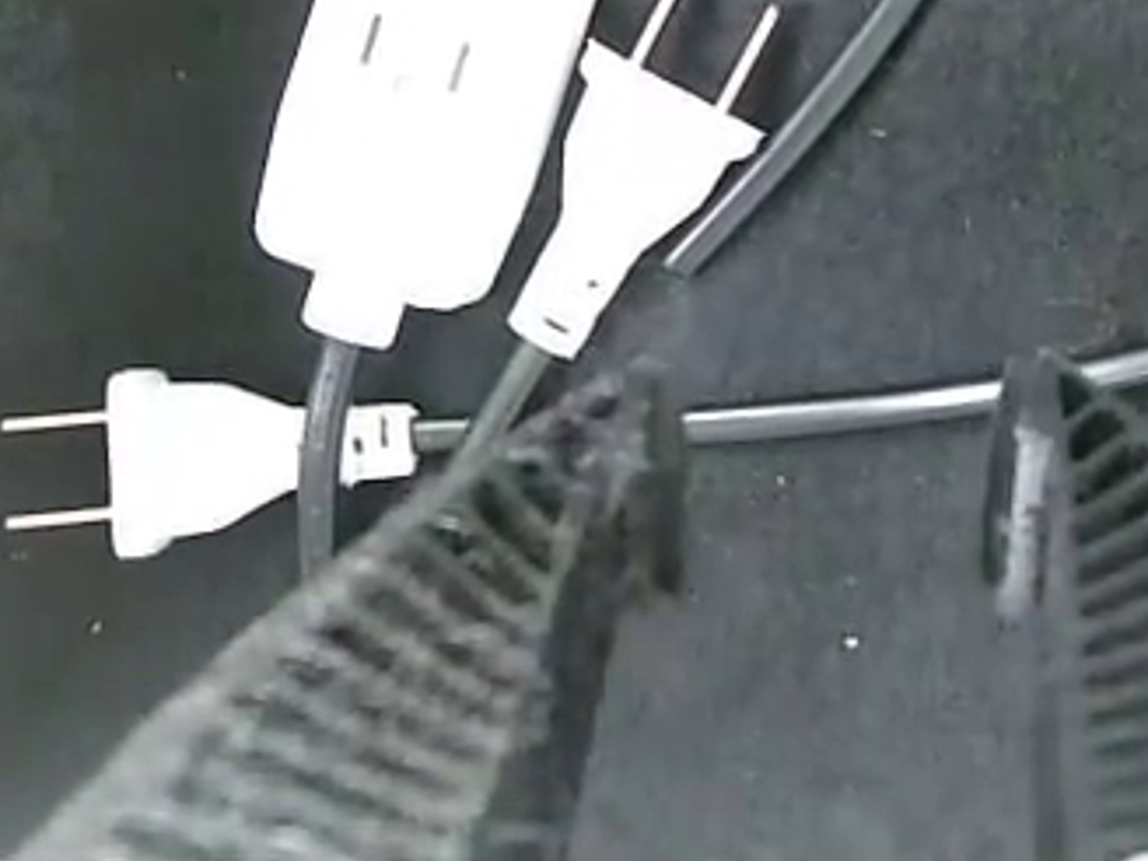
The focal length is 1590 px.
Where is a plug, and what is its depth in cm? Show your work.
Position in the image: (631, 166)
Endpoints: (574, 109), (692, 213)
Span in pixels = √((692 - 574)² + (213 - 109)²) = 157 px
Real span ≈ 2.0 cm
Distance from the camera = focal length · real span / span in pixels = 1590 · 2.0 / 157 = 20.3 cm
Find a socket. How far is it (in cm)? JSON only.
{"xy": [411, 85], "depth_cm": 19.5}
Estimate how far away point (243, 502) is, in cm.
20.4
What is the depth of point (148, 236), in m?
0.215
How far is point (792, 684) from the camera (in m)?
0.203
